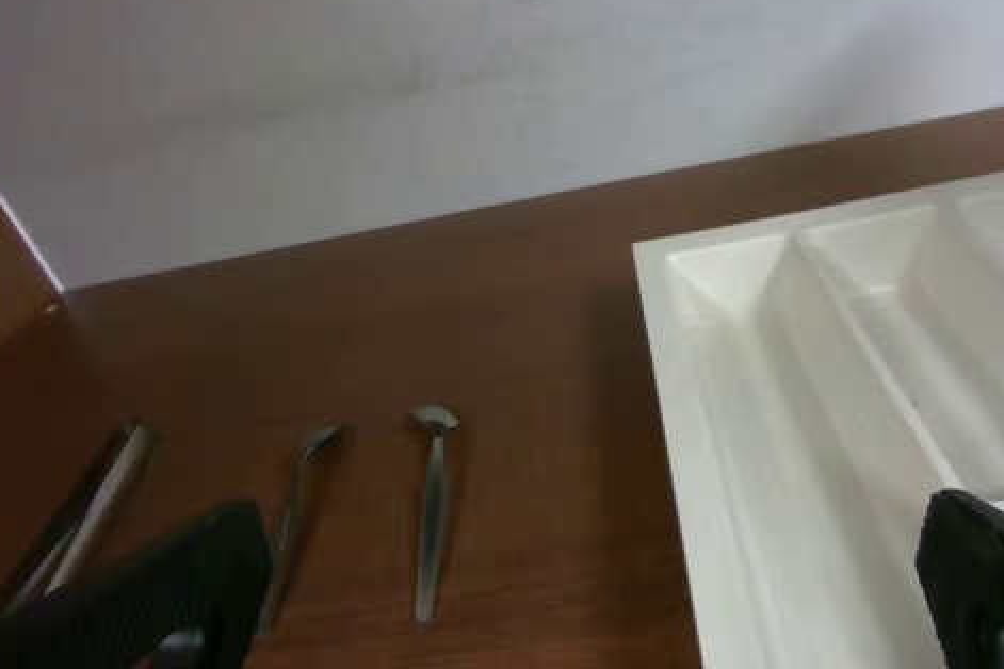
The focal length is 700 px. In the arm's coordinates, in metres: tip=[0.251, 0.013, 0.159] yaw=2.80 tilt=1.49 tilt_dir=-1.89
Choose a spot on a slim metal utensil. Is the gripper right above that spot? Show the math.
Slim metal utensil: pixel (438, 420)
Where the gripper would land: below the image
Error right in the image ≈ -0.124 m
Error up in the image ≈ 0.230 m
Image right, in the arm's axes = (cos(yaw), sin(yaw)) = (cos(2.80), sin(2.80)) = (-0.942, 0.335)
Image up, in the arm's axes = (-sin(yaw), cos(yaw)) = (-0.335, -0.942)
Move = error right × image right + error up × image up = -0.124 × (-0.942, 0.335) + 0.230 × (-0.335, -0.942) = (0.040, -0.258) m
New position = tip + move = (0.251, 0.013) + (0.040, -0.258) = (0.291, -0.245) m
Distance to move = √(0.040² + (-0.258)²) = 0.261 m
Lined up (within 0.02 m)? 0.261 ≥ 0.02, so no
